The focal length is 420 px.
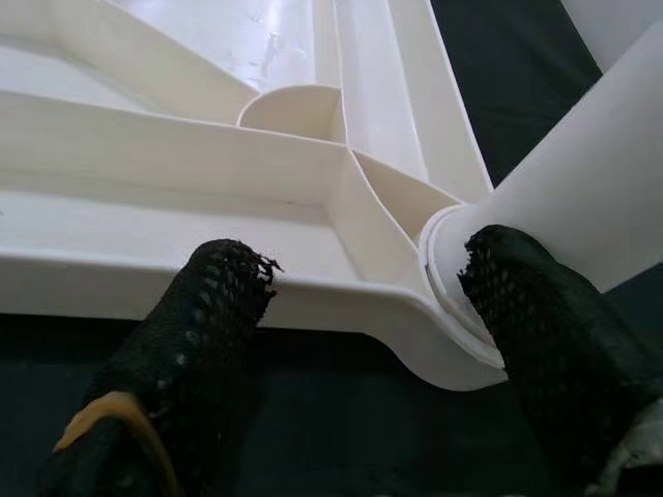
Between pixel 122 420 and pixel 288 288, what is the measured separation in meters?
0.056

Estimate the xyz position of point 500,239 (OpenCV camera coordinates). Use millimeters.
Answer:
(36, -1, 89)

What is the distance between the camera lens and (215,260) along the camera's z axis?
0.082 meters

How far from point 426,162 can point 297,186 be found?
0.083 metres

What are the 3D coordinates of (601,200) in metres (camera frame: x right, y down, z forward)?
(0.055, -0.009, 0.084)

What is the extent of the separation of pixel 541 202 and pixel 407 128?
16.9 cm

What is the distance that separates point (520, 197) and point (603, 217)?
0.018m

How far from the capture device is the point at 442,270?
0.115m

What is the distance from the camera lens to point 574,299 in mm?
66

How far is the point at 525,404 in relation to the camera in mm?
73

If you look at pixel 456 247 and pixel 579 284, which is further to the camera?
pixel 456 247

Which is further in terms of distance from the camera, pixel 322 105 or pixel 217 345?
pixel 322 105

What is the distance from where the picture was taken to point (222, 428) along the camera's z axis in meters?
0.068

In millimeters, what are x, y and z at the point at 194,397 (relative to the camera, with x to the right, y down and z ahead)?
(-20, 22, 61)

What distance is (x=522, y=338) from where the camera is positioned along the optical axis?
0.074 m

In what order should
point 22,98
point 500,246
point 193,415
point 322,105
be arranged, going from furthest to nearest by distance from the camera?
1. point 322,105
2. point 22,98
3. point 500,246
4. point 193,415

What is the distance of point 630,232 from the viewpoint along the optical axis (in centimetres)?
8.4

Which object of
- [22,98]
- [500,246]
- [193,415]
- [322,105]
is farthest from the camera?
[322,105]

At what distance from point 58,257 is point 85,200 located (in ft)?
0.288

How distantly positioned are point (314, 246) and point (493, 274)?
105 millimetres

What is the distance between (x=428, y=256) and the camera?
120mm

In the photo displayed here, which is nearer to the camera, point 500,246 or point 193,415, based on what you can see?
point 193,415

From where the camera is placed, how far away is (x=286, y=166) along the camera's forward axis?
17.7 centimetres
